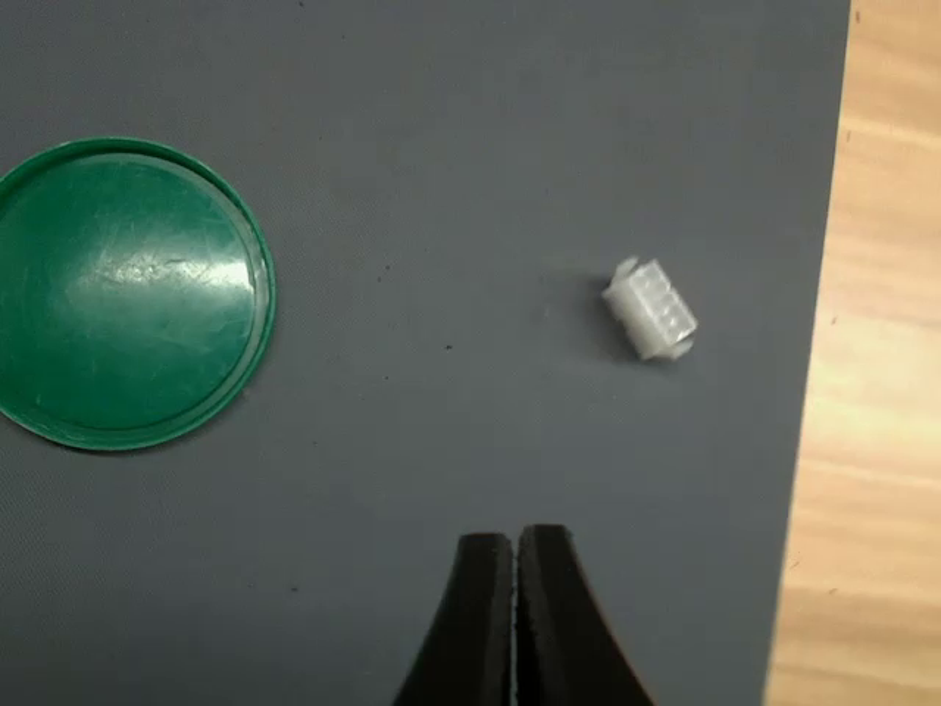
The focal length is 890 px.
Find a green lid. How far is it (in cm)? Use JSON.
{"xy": [125, 291], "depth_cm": 25.2}
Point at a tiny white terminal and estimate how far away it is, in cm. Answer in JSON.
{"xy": [652, 311], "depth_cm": 25.2}
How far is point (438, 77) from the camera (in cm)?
27.3
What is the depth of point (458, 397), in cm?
26.3
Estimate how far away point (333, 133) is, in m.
0.267
